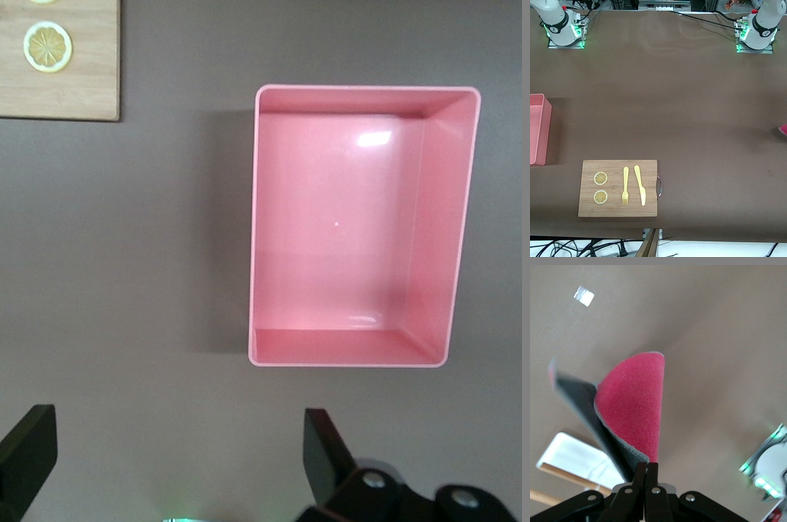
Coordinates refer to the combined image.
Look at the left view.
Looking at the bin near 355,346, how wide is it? From the image, the width of the bin near 355,346 is estimated at 0.252 meters.
